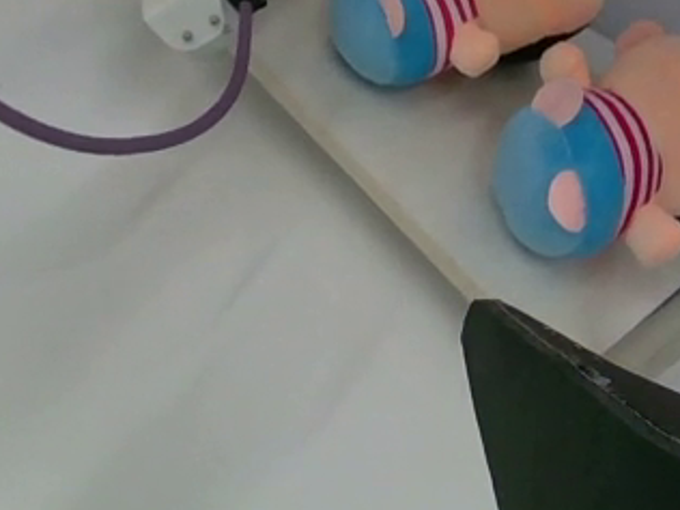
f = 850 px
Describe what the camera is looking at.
Two soft plush toys with blue heads and red-striped bands lie on a pale, flat board at the upper right. A purple cable runs from a white fitting at the upper left, over a plain whitish surface. A dark gripper finger reaches in from the lower right.
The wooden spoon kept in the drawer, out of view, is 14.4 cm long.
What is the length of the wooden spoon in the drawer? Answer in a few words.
14.4 cm
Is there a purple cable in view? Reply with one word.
Yes
Looking at this photo, is the spot at 18,26 or the spot at 207,420 farther from where the picture was taken?
The spot at 18,26
Estimate how far from the lens the point seen at 407,140 is. Use meters.
0.524 m
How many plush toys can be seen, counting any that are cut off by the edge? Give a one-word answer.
Two
